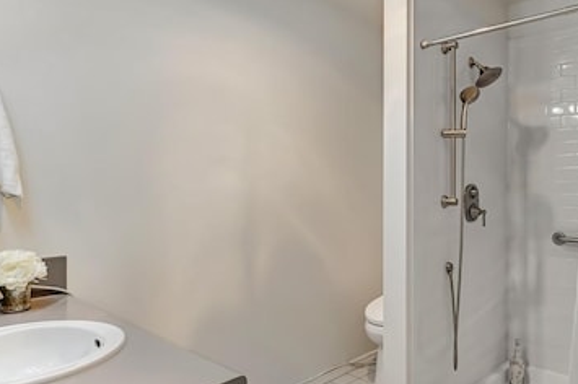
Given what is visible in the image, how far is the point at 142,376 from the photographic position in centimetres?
101

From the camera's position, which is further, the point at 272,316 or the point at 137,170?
the point at 272,316

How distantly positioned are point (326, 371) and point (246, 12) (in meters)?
2.12

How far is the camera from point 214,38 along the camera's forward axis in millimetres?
2222

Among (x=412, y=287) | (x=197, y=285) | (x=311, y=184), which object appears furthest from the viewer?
(x=311, y=184)

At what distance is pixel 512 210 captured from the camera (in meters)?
2.48

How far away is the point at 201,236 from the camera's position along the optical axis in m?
2.20

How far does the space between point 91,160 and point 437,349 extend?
1.69 metres

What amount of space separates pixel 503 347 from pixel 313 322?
117cm

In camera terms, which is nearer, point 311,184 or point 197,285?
point 197,285

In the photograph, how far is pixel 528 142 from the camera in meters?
2.42

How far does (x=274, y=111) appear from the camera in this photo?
2445mm

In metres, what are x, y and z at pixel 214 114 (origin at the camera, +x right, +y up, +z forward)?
(-0.34, 0.37, 2.23)

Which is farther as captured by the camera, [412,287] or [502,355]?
[502,355]

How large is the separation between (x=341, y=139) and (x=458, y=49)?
3.17 feet

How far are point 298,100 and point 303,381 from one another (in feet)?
5.38

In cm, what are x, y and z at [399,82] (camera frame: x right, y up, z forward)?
(49, 48, 183)

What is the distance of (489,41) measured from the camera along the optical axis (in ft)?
7.57

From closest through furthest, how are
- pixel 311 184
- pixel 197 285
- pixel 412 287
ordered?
pixel 412 287 < pixel 197 285 < pixel 311 184

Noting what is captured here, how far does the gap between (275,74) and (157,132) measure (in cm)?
74

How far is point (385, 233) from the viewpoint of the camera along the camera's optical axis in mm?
1902

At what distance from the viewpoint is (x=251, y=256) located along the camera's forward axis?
2.37 metres

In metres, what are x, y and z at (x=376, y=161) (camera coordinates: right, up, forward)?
(0.64, 0.21, 3.03)
